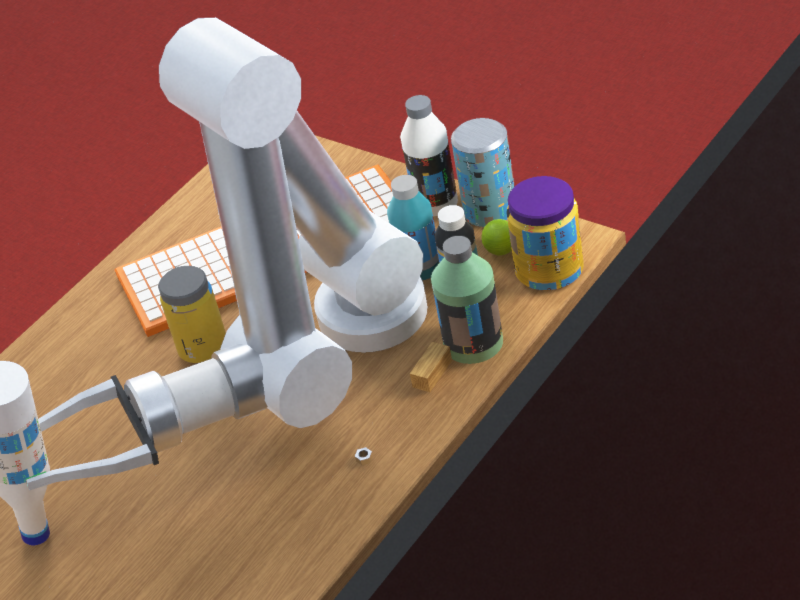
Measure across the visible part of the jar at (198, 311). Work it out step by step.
Actual size ~ 5.9 cm
Edges: (167, 322), (217, 305)
Size in pixels = sqrt((217 - 167)**2 + (322 - 305)**2) = 53 px
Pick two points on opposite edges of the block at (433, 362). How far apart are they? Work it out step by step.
Actual size ~ 5.9 cm
Edges: (416, 388), (445, 345)
Size in pixels = sqrt((445 - 416)**2 + (388 - 345)**2) = 52 px
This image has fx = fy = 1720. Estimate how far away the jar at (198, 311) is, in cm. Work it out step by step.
Depth = focal length * actual size / size in pixels = 1720 * 5.9 / 53 = 191.5 cm
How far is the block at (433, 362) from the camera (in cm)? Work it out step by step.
Depth = focal length * actual size / size in pixels = 1720 * 5.9 / 52 = 195.2 cm
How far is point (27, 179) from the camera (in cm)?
383.1
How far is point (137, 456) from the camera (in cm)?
173.0
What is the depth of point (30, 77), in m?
4.135
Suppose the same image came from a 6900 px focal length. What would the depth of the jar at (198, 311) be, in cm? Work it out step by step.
Depth = focal length * actual size / size in pixels = 6900 * 5.9 / 53 = 768.1 cm
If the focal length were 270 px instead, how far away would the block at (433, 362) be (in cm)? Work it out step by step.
Depth = focal length * actual size / size in pixels = 270 * 5.9 / 52 = 30.6 cm
